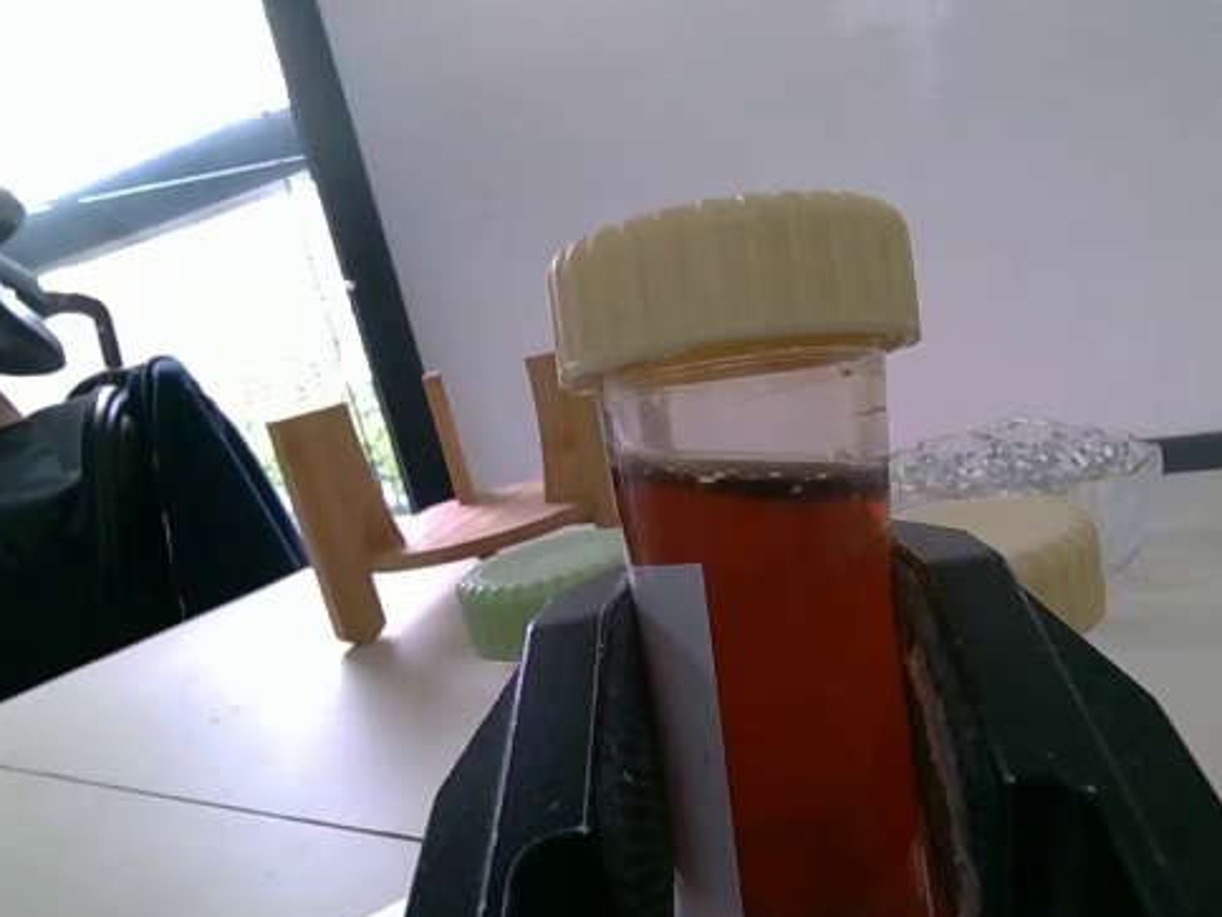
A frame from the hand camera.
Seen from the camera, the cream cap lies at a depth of 8 centimeters.
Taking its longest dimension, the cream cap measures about 3 centimeters.
